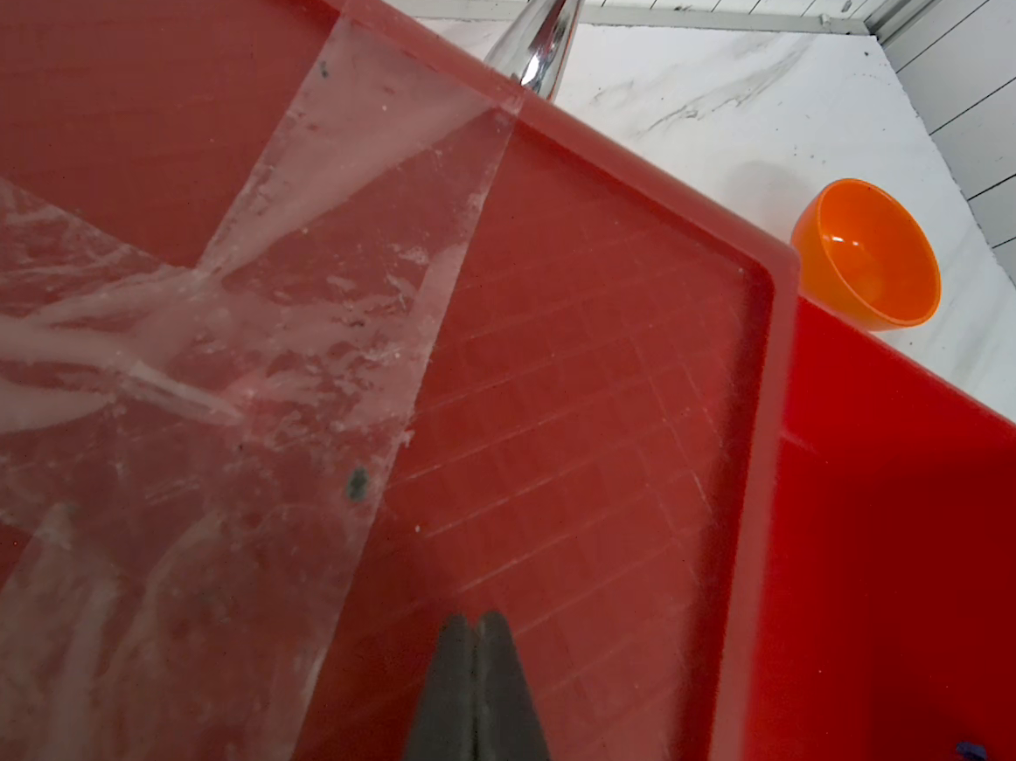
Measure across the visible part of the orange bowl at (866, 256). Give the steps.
Real size ≈ 11.7 cm
Edge pixels: (802, 214), (938, 305)
Size in the image = √((938 - 802)² + (305 - 214)²) = 164 px
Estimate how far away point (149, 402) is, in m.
0.093
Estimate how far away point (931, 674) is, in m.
0.172
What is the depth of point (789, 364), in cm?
12.7
